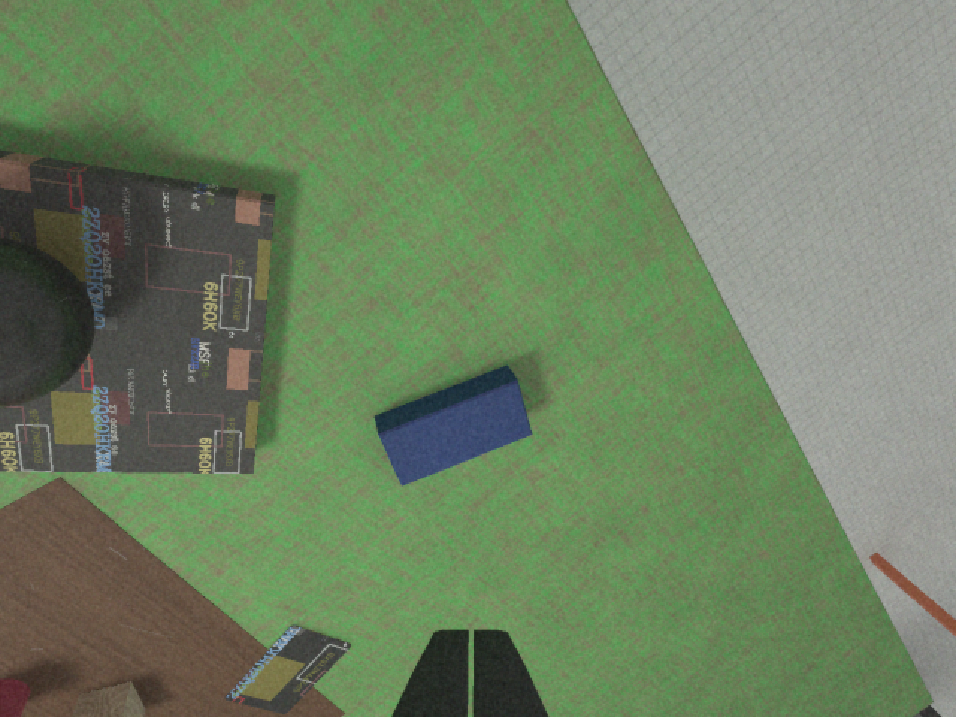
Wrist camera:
Q1. Pixel column 312, row 675: how do the jaws need to move on all three axes to get there? In cm, please.
A1. It's 12.5 centimetres left, 31.5 centimetres down and 24.1 centimetres forward.

Q2. I need to line up with the block @ column 453, row 424. How far sideways? In cm, please.
A2. 1.3 centimetres left, approximately.

Q3. Need the left-right offset of pixel column 44, row 141 wrt the fingertips. In cm, please.
A3. For pixel column 44, row 141: 18.6 centimetres left.

Q4. How far is the book from where the picture was taken? In cm, please.
A4. The book sits about 28.0 centimetres away.

Q5. Operator question: is the card on the right of the gripper? True or false?
A5. false

Q6. To point my fingers straight at the card, up or down in my image?
A6. Nudge it down.

Q7. How close are the fingertips to pixel column 438, row 184, distance-wise? In cm, please.
A7. Around 24.7 centimetres, I'd say.

Q8. How far do the fingertips need to slide left or right to match up with the book? In cm, please.
A8. 15.5 centimetres left or so.

